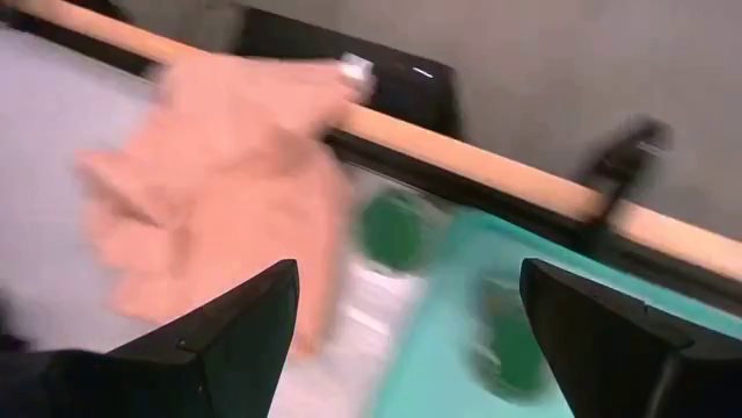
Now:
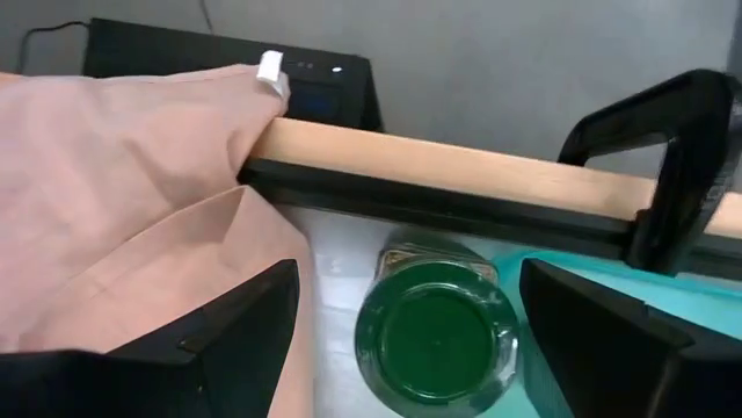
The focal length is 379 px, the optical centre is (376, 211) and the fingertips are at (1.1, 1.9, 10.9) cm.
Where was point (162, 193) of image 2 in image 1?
[271, 140]
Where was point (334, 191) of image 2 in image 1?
[380, 159]
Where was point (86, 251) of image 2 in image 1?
[220, 165]
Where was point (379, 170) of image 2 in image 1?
[415, 152]
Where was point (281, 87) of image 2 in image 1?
[362, 83]
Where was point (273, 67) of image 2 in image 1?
[356, 68]
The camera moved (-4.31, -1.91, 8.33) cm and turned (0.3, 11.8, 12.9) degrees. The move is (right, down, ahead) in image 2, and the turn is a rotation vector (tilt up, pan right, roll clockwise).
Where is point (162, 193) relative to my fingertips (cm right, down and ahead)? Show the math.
Match in image 1: (271, 140)
Lens distortion: small
With the camera's turn undone = (271, 140) rotated by (-0.3, -11.8, -12.9) degrees = (167, 173)
Shift in y = 173 - 193 = -20 px
Pixels from centre = 173 - 211 = -38 px
Depth = (focal length * move down - pixels from centre * move ahead) / shift = (379 * (-1.91) - (-38) * 8.33) / (-20) = (-723.89 - (-316.54)) / (-20) = -407.35 / (-20) = 20.4 cm
Right of the camera = (x - centre x) * depth / focal length = (162 - 376) * 20.4 / 379 = -11.5 cm
Down from the camera = (y - centre y) * depth / focal length = (193 - 211) * 20.4 / 379 = -1.0 cm
Offset = (right, down, depth) - fingertips = (-11.5, -1.0, 20.4) - (1.1, 1.9, 10.9) = (-12.6, -2.9, 9.5) cm
Between the fingers? no
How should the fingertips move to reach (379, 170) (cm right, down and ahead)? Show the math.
Match in image 1: (415, 152)
Lens distortion: small
With the camera's turn undone = (415, 152) rotated by (-0.3, -11.8, -12.9) degrees = (323, 155)
Shift in x = 323 - 379 = -56 px
Pixels from centre = 323 - 376 = -53 px
Depth = (focal length * move right - pixels from centre * move ahead) / shift = (379 * (-4.31) - (-53) * 8.33) / (-56) = (-1633.49 - (-441.49)) / (-56) = -1192 / (-56) = 21.3 cm
Right of the camera = (x - centre x) * depth / focal length = (379 - 376) * 21.3 / 379 = 0.2 cm
Down from the camera = (y - centre y) * depth / focal length = (170 - 211) * 21.3 / 379 = -2.3 cm
Offset = (right, down, depth) - fingertips = (0.2, -2.3, 21.3) - (1.1, 1.9, 10.9) = (-0.9, -4.2, 10.4) cm
Between the fingers? no
